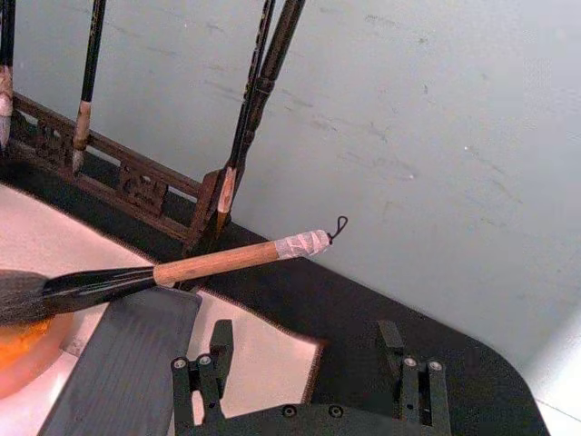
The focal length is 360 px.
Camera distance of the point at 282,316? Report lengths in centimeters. 36.0 centimeters
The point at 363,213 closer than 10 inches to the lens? No
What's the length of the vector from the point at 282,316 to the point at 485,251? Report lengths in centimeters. 25.4 centimeters
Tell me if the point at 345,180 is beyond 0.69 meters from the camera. No
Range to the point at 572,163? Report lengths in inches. 14.4 inches
